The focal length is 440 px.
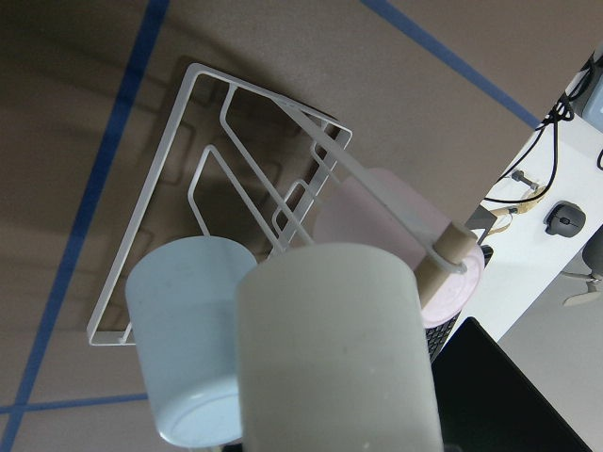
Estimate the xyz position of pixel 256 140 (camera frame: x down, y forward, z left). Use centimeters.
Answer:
(-6.0, 30.9, 3.3)

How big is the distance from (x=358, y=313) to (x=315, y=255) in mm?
22

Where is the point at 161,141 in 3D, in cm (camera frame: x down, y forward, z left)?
(-5.2, 27.5, 8.9)

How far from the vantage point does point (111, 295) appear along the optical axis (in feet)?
1.090

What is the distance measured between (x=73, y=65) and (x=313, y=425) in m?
0.220

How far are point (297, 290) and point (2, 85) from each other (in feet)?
0.655

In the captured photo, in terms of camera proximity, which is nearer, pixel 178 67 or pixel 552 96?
pixel 178 67

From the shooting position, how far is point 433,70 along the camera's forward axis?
352 mm

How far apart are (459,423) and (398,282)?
22.60 inches

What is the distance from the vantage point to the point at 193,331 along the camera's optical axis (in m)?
0.194

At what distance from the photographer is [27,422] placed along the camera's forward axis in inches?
14.67

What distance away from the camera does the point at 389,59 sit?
0.325 metres

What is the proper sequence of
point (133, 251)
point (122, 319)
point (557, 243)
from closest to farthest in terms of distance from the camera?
point (133, 251) < point (122, 319) < point (557, 243)

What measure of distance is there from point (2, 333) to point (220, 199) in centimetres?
18.2

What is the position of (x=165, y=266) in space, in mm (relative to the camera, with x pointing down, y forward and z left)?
(21, 221, 70)

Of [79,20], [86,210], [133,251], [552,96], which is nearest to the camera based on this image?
[79,20]

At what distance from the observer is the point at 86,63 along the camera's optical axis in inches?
9.20

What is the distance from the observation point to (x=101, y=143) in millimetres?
263

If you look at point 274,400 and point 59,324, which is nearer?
point 274,400

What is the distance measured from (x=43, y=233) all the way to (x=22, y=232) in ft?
0.039

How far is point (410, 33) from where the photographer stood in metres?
0.320

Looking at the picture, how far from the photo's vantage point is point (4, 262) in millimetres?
278

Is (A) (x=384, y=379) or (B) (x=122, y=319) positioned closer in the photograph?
(A) (x=384, y=379)
